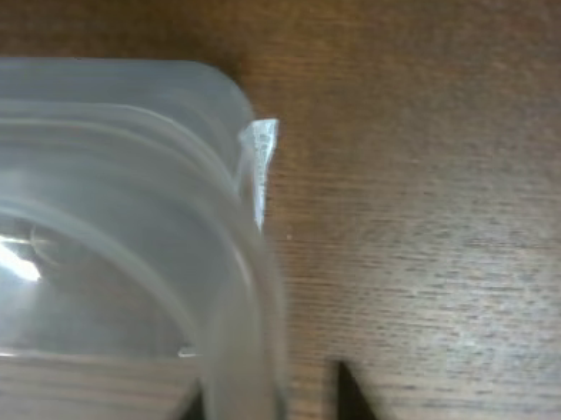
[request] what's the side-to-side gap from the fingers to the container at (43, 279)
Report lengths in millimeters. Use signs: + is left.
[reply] 80
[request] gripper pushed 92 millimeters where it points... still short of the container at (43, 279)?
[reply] no
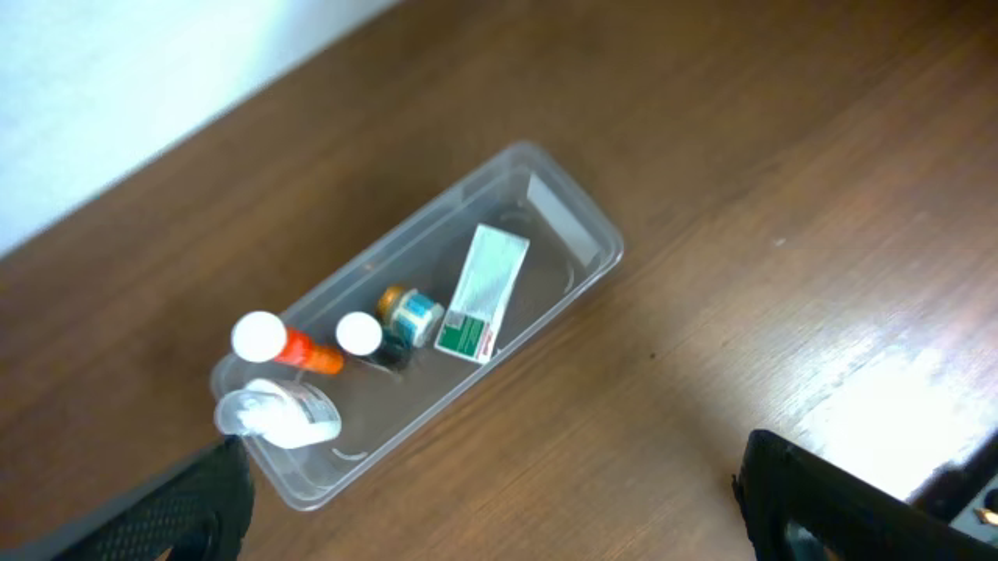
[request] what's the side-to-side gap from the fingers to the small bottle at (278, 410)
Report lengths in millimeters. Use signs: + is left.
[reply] 161
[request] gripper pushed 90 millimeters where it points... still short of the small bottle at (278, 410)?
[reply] yes
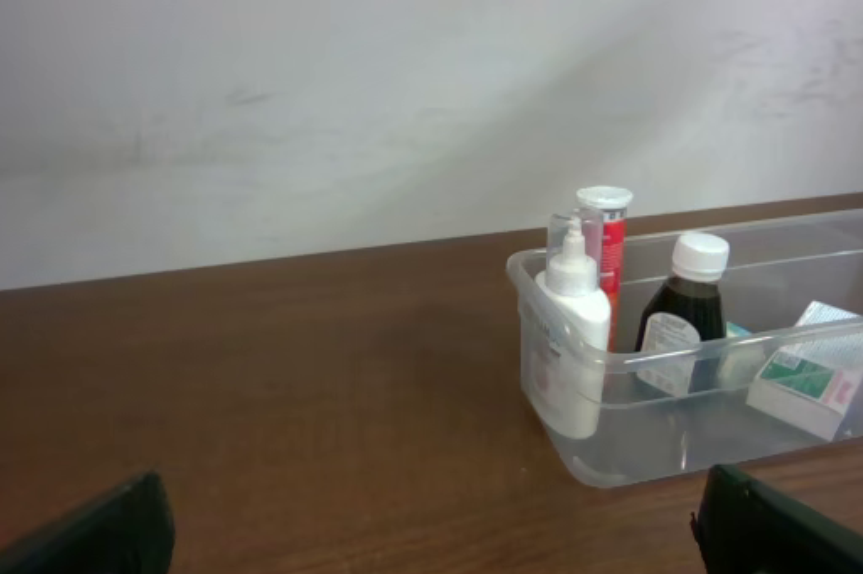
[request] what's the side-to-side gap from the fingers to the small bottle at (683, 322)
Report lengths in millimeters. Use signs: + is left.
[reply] -149
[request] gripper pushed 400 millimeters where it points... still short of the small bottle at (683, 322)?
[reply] no
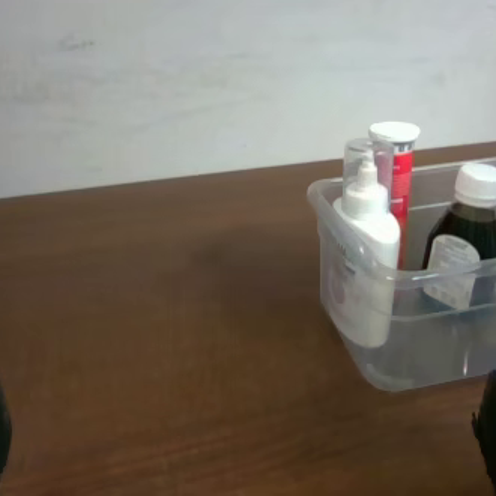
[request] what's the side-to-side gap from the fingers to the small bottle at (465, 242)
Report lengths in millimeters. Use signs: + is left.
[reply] -149
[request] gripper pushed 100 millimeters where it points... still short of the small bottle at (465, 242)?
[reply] yes
